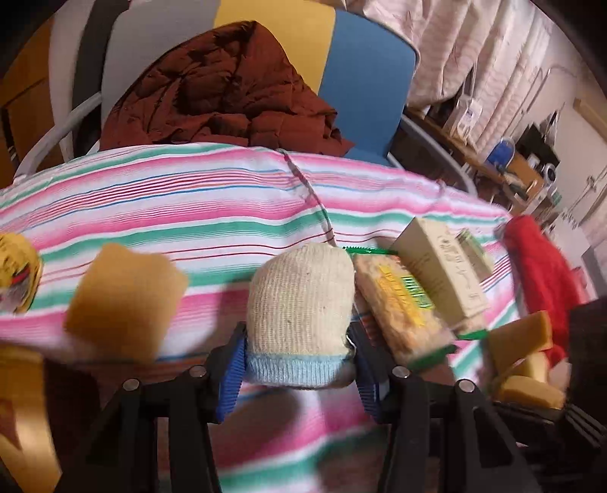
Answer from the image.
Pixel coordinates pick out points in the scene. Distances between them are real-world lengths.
The vector from the spot at column 321, row 140 to the spot at column 221, row 344 has a length of 44.7 centimeters.
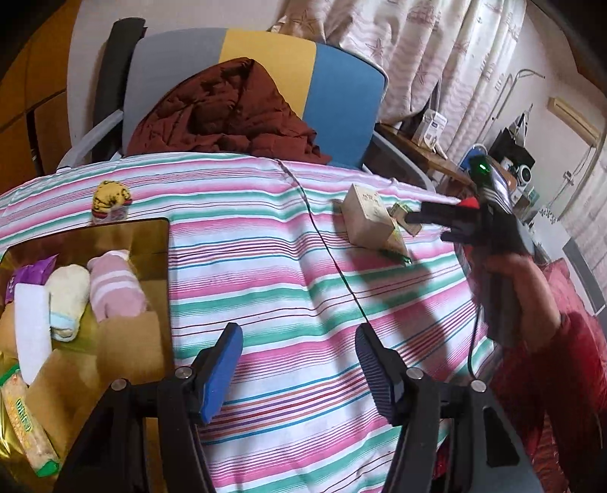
The vector from the spot at column 312, row 277 to the spot at column 477, row 352 has a length of 27.9 centimeters.
